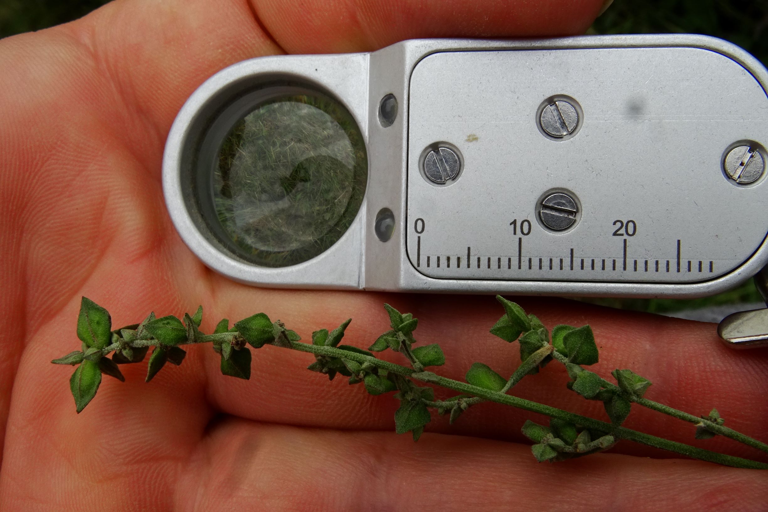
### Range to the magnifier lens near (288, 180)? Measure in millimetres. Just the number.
87

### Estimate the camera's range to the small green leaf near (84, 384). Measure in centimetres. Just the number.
7

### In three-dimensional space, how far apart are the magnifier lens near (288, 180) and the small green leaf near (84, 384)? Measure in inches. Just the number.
1

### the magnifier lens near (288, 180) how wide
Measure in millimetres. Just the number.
19

